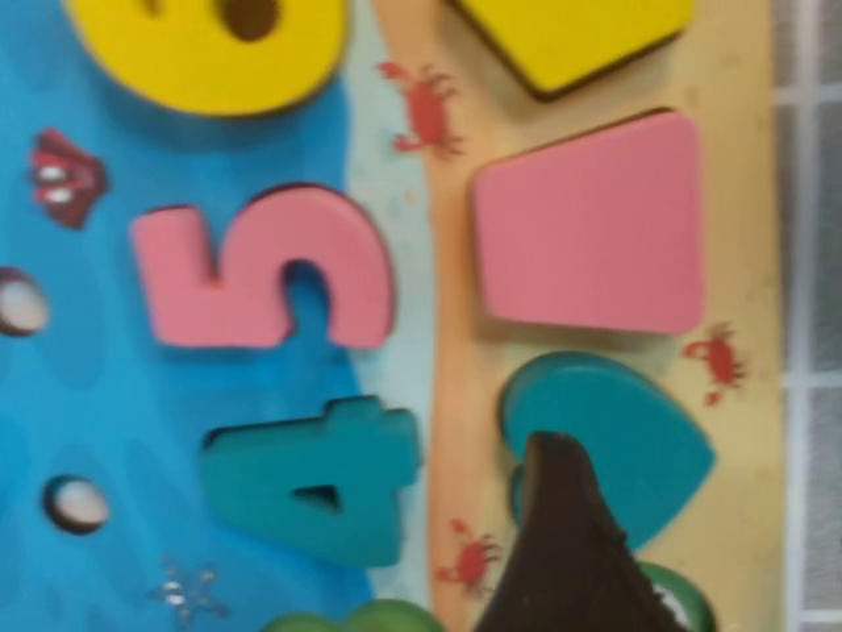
Input: Give your best guess for how wide the pink block at pixel <588, 220> is.
A) 9.4 cm
B) 5.6 cm
C) 3.3 cm
D) 2.0 cm
Output: C)
